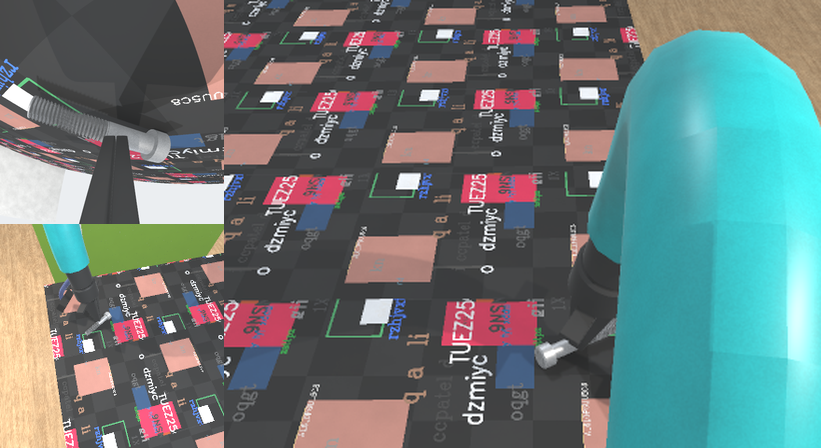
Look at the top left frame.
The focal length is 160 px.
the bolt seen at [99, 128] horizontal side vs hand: left
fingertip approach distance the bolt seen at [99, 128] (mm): 5
